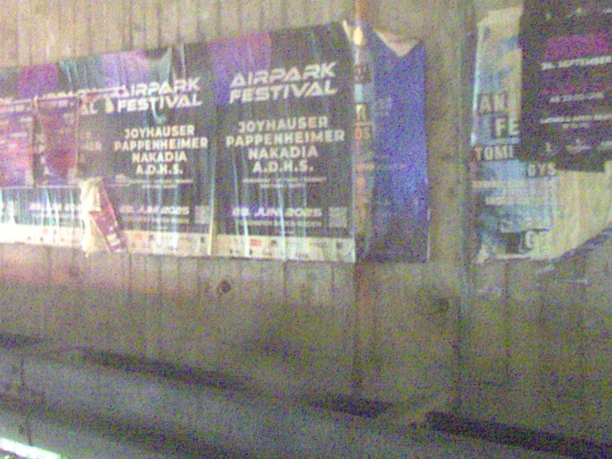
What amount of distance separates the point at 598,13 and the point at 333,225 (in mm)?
1030

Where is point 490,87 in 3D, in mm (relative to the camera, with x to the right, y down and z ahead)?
(563, -439, 2639)

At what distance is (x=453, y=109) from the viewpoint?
2725 mm

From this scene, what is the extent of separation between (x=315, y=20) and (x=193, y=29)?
1.83ft

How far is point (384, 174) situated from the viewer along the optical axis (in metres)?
2.83

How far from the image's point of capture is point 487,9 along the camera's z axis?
261 centimetres

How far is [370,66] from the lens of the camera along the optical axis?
2.83m

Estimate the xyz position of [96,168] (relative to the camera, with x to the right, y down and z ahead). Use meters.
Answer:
(-0.92, -0.26, 3.39)

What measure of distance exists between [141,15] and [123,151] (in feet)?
1.86

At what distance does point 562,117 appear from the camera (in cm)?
255

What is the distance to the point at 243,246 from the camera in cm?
307

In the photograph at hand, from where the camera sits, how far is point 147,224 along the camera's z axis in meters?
3.31

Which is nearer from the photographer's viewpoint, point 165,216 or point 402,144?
point 402,144

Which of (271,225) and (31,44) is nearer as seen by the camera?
(271,225)

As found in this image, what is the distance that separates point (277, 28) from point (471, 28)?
68cm

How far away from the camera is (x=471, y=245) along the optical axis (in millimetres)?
2733

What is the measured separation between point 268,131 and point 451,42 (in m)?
0.71

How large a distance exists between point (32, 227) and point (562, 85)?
2.34 m

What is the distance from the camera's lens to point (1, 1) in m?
3.67

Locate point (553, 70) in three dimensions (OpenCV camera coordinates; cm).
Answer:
(72, -46, 253)

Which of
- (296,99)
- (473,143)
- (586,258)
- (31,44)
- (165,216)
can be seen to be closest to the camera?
(586,258)

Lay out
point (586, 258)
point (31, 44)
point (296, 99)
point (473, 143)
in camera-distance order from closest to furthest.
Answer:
point (586, 258), point (473, 143), point (296, 99), point (31, 44)

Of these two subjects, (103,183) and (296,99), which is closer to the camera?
(296,99)
